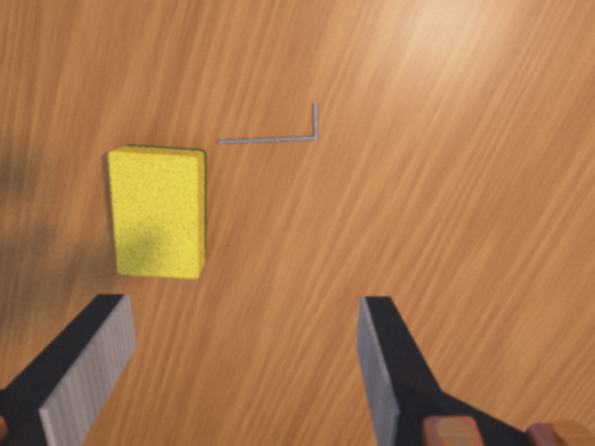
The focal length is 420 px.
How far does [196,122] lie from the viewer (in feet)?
1.02

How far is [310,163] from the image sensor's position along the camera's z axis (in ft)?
1.05

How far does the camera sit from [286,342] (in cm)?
37.5

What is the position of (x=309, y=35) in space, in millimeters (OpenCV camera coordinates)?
(9, -131, 291)

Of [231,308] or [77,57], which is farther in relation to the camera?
[231,308]

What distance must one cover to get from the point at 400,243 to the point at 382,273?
3.0 cm

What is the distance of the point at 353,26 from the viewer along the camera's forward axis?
0.949ft

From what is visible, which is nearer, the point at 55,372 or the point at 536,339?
the point at 55,372

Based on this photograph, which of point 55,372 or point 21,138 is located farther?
point 21,138

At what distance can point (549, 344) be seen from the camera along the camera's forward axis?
1.247 ft

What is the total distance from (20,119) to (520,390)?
1.600 ft

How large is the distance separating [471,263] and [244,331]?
205 millimetres

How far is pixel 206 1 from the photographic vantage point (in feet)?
0.93

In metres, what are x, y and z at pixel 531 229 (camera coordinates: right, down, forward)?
(0.192, 0.005, 0.342)

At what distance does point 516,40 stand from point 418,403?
31.1 cm

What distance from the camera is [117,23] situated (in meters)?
0.29

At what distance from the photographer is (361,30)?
290 mm
